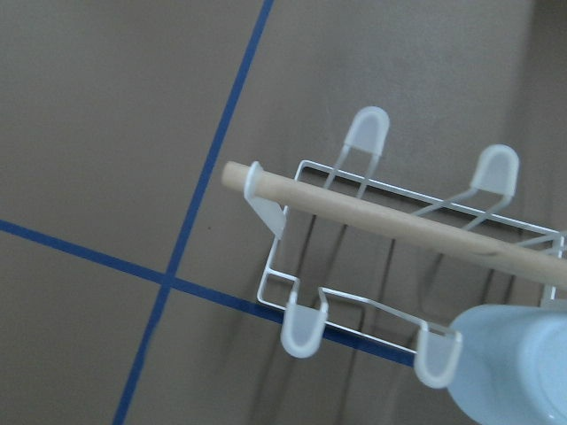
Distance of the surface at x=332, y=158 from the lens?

38.2 centimeters.

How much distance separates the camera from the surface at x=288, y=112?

39.5 centimeters.

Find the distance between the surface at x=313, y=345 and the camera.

20.4 centimeters.

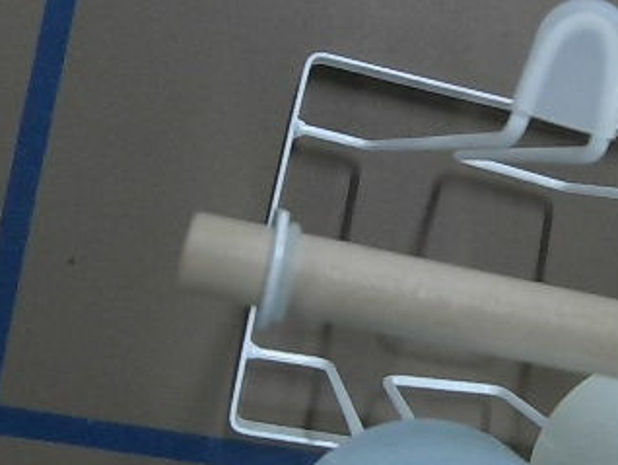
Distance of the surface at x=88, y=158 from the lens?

31.6 centimeters.

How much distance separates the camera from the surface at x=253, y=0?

31.8 centimeters.

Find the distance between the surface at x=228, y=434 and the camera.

31.9 centimeters.

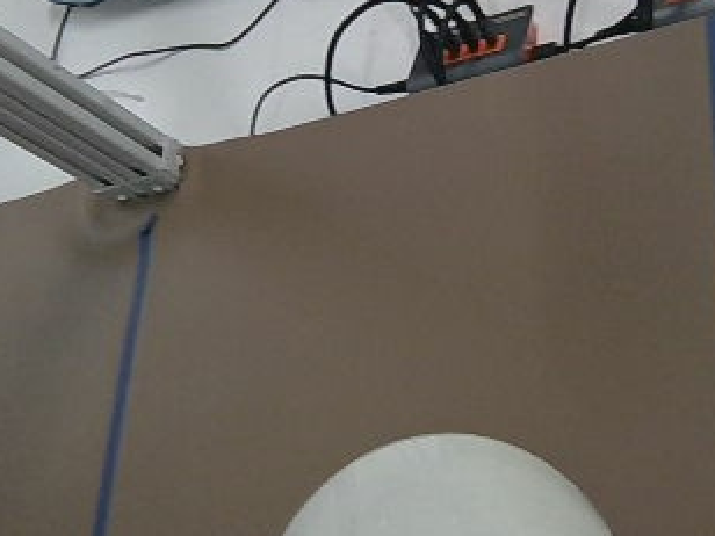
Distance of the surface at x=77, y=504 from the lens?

68.0 centimeters.

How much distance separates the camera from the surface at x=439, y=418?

57.3 centimeters.

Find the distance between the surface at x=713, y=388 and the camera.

50.6 centimeters.

